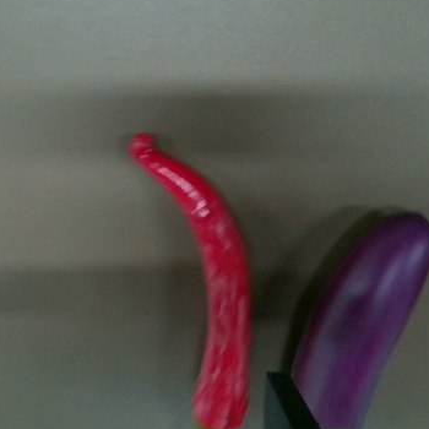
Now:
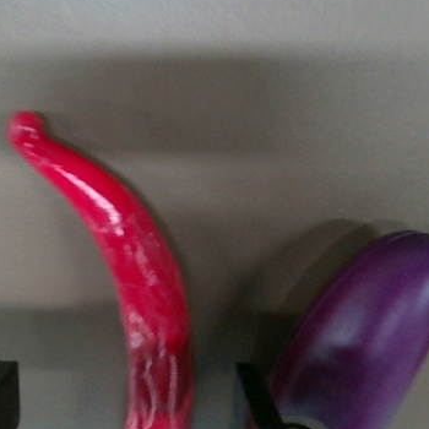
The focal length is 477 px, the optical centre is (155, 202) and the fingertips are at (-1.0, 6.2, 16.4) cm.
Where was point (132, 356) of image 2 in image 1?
[210, 300]
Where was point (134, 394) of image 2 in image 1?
[211, 328]
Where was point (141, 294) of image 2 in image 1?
[219, 256]
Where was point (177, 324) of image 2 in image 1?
[244, 276]
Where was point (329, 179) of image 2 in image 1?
[348, 176]
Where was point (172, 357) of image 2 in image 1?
[240, 300]
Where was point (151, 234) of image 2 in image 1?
[225, 215]
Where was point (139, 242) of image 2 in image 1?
[217, 220]
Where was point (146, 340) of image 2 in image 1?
[221, 288]
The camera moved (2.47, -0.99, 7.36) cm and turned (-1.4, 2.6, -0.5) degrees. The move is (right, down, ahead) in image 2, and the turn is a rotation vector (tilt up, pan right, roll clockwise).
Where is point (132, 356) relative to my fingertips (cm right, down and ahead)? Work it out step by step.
In image 1: (210, 300)
Lens distortion: small
With the camera's turn undone = (210, 300) rotated by (1.4, -2.6, 0.5) degrees = (187, 288)
Disparity in y = 288 - 356 = -68 px
Pixels from centre = 288 - 202 = 86 px
Depth = (focal length * move down - pixels from centre * move ahead) / disparity = (477 * (-0.99) - 86 * 7.36) / (-68) = (-472.23 - 632.96) / (-68) = -1105.19 / (-68) = 16.3 cm
Right of the camera = (x - centre x) * depth / focal length = (132 - 155) * 16.3 / 477 = -0.8 cm
Down from the camera = (y - centre y) * depth / focal length = (356 - 202) * 16.3 / 477 = 5.3 cm
From the fingertips = (right, down, depth) - fingertips = (-0.8, 5.3, 16.3) - (-1.0, 6.2, 16.4) = (0.2, -0.9, -0.1) cm
Between the fingers? yes
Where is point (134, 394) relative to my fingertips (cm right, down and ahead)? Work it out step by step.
In image 1: (211, 328)
Lens distortion: small
With the camera's turn undone = (211, 328) rotated by (1.4, -2.6, 0.5) degrees = (188, 315)
Disparity in y = 315 - 394 = -79 px
Pixels from centre = 315 - 202 = 113 px
Depth = (focal length * move down - pixels from centre * move ahead) / disparity = (477 * (-0.99) - 113 * 7.36) / (-79) = (-472.23 - 831.68) / (-79) = -1303.91 / (-79) = 16.5 cm
Right of the camera = (x - centre x) * depth / focal length = (134 - 155) * 16.5 / 477 = -0.7 cm
Down from the camera = (y - centre y) * depth / focal length = (394 - 202) * 16.5 / 477 = 6.6 cm
From the fingertips = (right, down, depth) - fingertips = (-0.7, 6.6, 16.5) - (-1.0, 6.2, 16.4) = (0.3, 0.4, 0.1) cm
Between the fingers? yes
